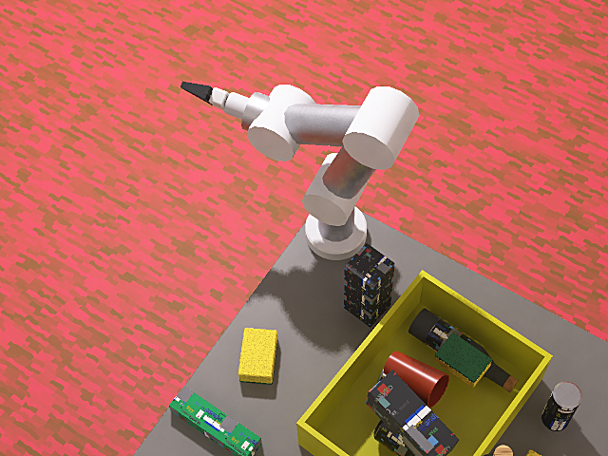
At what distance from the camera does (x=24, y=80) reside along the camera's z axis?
327.3 cm

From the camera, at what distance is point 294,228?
2984 millimetres

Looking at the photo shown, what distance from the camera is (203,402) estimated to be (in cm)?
205.3

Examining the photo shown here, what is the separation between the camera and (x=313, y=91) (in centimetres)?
322.2

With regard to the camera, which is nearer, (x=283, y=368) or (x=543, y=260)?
(x=283, y=368)

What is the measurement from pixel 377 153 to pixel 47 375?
134.9cm

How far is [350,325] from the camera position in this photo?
7.104 feet

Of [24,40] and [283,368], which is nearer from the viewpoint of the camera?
[283,368]

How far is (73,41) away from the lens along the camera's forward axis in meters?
3.346

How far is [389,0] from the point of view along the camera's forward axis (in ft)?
11.141

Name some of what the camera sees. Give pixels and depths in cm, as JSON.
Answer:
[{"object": "sponge", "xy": [463, 360], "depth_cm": 201.8}, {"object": "box", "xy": [368, 284], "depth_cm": 200.8}]

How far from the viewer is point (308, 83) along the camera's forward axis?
3239 mm

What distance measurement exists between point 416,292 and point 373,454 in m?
0.330

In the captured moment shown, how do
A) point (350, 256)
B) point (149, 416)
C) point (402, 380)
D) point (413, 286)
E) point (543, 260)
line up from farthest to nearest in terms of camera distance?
point (543, 260), point (149, 416), point (350, 256), point (413, 286), point (402, 380)

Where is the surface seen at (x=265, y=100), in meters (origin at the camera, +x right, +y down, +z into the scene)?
(-0.073, -0.242, 2.002)

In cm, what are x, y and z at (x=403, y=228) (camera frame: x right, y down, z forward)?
(28.0, 0.1, 297.5)

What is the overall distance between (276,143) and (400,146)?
0.875 ft

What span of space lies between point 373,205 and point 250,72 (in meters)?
0.608
